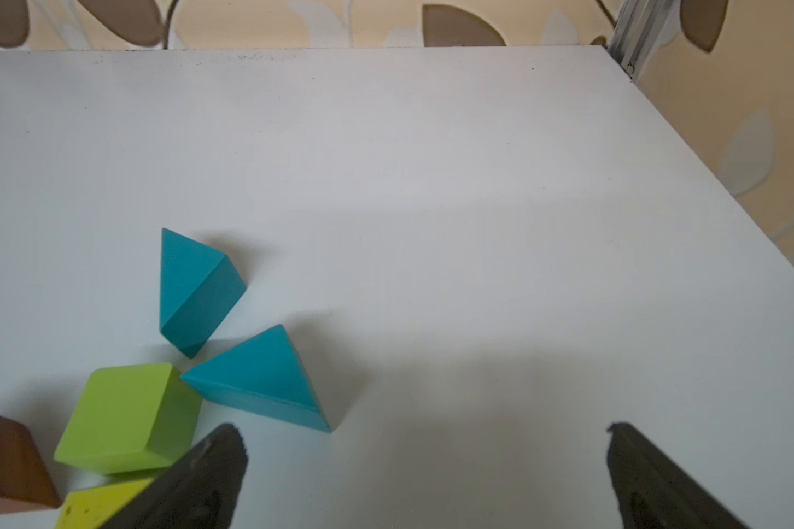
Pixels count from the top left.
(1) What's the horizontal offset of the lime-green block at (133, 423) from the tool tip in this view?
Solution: Left 4.3 inches.
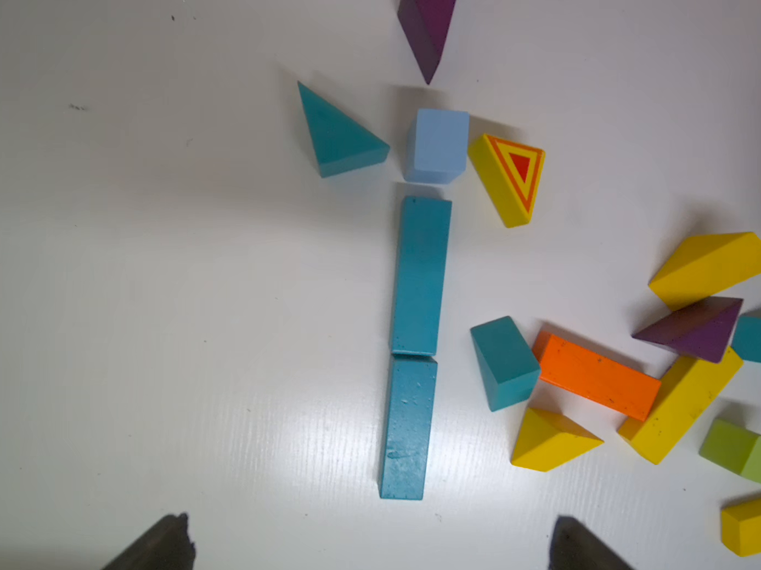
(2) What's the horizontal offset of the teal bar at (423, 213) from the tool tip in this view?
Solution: Right 1.3 inches.
